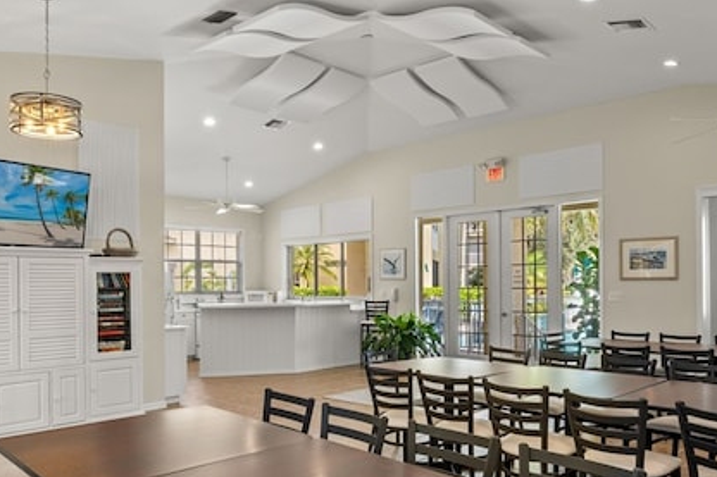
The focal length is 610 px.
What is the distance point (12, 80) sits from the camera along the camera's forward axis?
5.68 m

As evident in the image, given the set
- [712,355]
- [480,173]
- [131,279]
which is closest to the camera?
[712,355]

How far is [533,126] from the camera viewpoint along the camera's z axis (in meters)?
8.49

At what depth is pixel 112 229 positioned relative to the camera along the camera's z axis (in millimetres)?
6204

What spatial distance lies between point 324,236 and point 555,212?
4.68 m

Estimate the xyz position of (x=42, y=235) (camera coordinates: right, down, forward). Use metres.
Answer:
(-2.84, -0.02, 5.59)

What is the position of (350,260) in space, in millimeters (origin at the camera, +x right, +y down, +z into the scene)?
(-138, 441, 11563)

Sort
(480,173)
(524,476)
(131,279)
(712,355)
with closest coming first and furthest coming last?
(524,476) → (712,355) → (131,279) → (480,173)

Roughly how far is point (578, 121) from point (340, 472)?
6.96 meters

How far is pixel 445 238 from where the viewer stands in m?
9.57

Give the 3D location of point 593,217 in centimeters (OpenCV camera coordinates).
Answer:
(346, -29, 887)

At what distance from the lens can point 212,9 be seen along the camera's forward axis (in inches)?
203

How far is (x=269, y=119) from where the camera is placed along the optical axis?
28.4 ft

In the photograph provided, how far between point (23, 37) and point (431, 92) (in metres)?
4.34

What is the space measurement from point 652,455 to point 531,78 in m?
4.96

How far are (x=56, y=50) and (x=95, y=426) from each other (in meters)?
4.18

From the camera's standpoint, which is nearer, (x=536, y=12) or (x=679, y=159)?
(x=536, y=12)

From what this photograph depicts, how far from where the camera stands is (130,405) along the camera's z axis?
19.5 feet

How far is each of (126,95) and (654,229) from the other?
613cm

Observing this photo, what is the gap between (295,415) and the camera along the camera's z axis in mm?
3059

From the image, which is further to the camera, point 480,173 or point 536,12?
point 480,173

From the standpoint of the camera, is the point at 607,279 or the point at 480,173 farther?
the point at 480,173

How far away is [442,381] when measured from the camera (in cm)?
384
